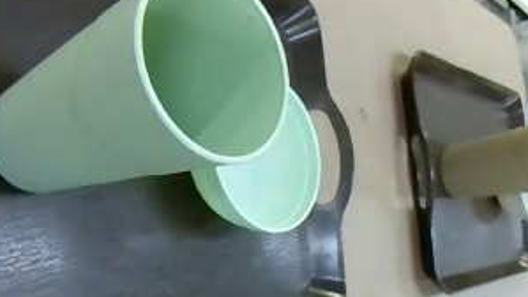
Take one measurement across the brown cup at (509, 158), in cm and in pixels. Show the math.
True span ≈ 6.9 cm
Opposite edges: (504, 133), (517, 192)
Span in pixels = √((517 − 504)² + (192 − 133)²) = 60 px
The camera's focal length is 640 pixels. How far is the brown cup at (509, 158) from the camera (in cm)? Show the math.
Depth = focal length × true span ÷ span in pixels = 640 × 6.9 ÷ 60 = 73.6 cm
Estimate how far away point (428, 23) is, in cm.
80.0
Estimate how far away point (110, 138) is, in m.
0.258
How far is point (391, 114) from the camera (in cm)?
69.4
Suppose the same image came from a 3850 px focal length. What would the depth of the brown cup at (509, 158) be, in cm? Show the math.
Depth = focal length × true span ÷ span in pixels = 3850 × 6.9 ÷ 60 = 442.8 cm
